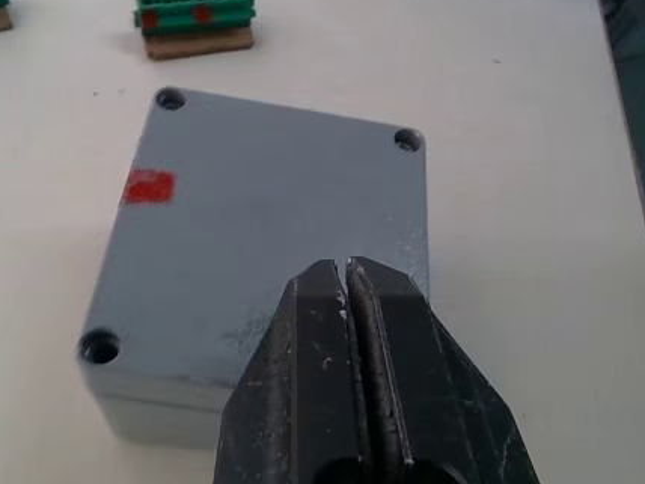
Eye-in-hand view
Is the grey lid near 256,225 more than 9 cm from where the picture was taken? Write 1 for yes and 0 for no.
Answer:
1
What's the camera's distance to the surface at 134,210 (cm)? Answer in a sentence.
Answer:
The surface at 134,210 is at a depth of 12.9 cm.
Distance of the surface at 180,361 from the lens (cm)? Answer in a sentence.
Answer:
The distance between the lens and the surface at 180,361 is 11.4 cm.
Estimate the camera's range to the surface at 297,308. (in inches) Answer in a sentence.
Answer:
The distance from the camera to the surface at 297,308 is 2.9 in.
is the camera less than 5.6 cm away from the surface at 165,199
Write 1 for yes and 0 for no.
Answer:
0
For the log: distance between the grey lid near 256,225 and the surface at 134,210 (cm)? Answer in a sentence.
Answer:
The vector from the grey lid near 256,225 to the surface at 134,210 has a length of 2.7 cm.
